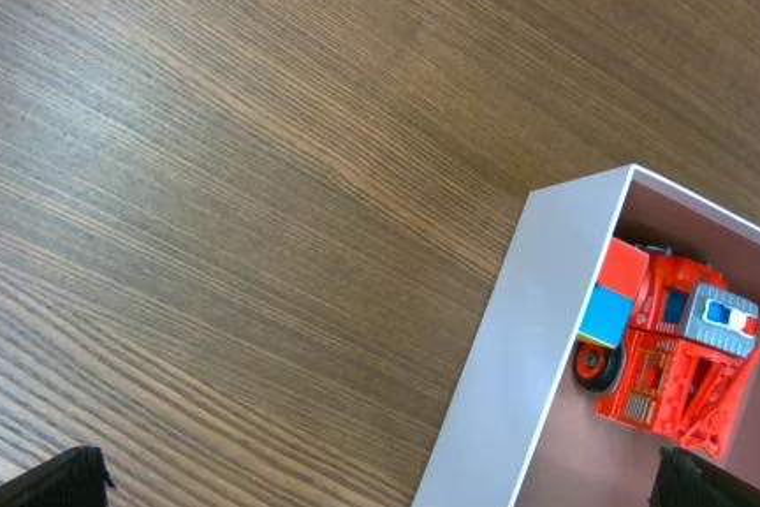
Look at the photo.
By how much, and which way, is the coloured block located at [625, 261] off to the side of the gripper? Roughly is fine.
right 12 centimetres
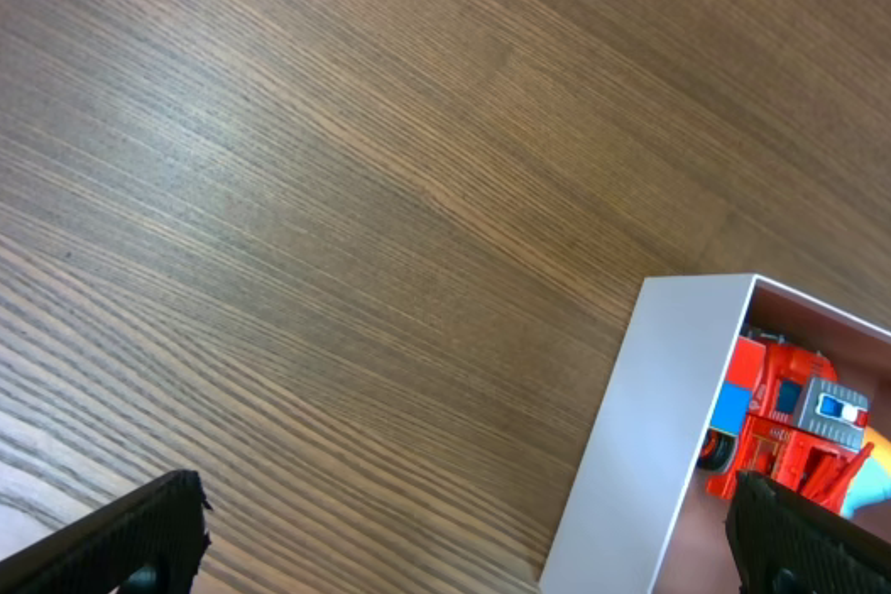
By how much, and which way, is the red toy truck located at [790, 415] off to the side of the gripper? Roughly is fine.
right 16 centimetres
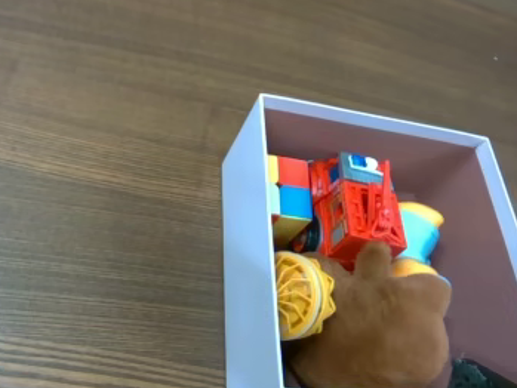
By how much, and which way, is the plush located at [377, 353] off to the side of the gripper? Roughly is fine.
right 9 centimetres
